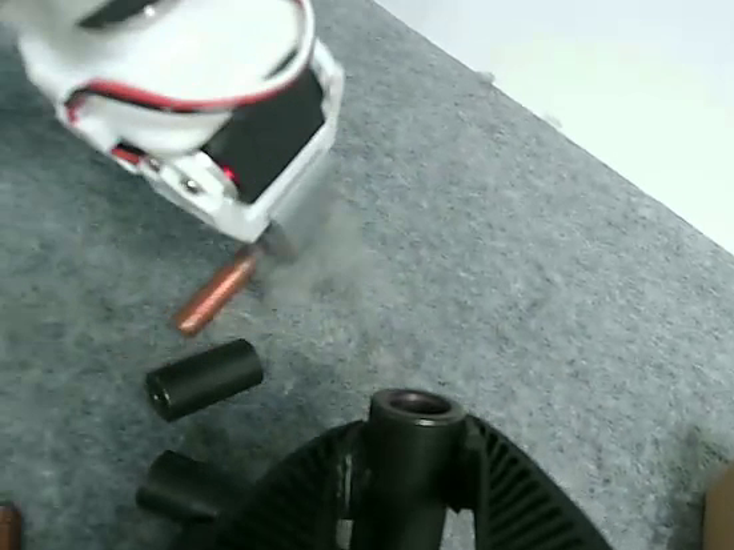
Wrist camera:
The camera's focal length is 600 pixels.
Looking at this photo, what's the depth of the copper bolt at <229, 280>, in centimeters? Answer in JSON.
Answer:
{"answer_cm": 19.2}
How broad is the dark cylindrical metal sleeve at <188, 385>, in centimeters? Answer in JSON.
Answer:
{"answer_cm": 1.6}
